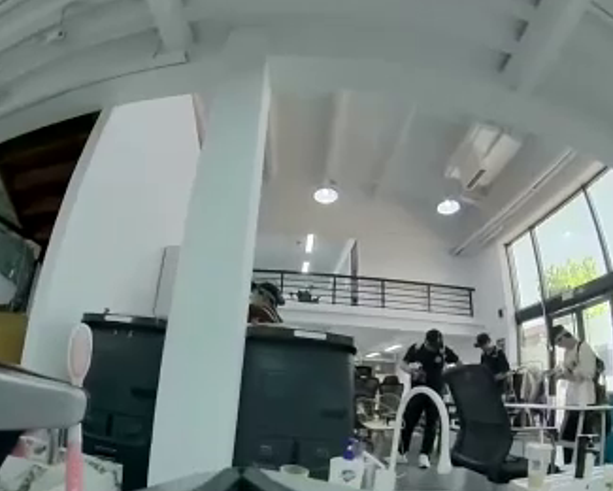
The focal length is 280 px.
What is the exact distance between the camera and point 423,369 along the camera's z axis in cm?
292.4

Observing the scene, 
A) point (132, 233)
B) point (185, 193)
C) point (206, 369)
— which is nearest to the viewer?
point (206, 369)

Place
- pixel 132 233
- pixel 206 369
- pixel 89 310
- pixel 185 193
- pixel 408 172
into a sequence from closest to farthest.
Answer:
pixel 206 369 → pixel 89 310 → pixel 132 233 → pixel 185 193 → pixel 408 172

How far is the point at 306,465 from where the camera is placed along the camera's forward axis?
0.867 metres

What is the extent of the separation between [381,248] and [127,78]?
6675 millimetres

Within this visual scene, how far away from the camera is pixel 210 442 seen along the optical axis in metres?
0.609

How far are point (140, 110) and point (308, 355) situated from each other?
2.098 metres

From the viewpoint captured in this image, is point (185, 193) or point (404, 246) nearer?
point (185, 193)

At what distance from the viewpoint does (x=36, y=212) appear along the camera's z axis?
6.448 feet

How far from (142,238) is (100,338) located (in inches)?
45.34

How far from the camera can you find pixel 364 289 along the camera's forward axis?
22.582 ft

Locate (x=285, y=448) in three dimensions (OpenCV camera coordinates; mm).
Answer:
(-48, 740, 876)

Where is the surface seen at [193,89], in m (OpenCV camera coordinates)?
(-0.610, -0.949, 1.583)

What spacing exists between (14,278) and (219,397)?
204.2cm

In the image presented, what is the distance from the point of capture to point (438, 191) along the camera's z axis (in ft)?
23.549

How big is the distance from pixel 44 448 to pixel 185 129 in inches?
121.57

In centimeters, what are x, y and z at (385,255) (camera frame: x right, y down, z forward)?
(197.1, 21.6, 729.3)

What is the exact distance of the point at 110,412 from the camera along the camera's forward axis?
0.832 metres

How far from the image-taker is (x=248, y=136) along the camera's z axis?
1.116 meters

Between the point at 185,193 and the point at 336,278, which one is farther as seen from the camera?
the point at 336,278

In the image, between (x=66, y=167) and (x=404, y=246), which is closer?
(x=66, y=167)

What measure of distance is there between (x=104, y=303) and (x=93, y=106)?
1306mm

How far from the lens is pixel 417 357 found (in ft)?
9.880
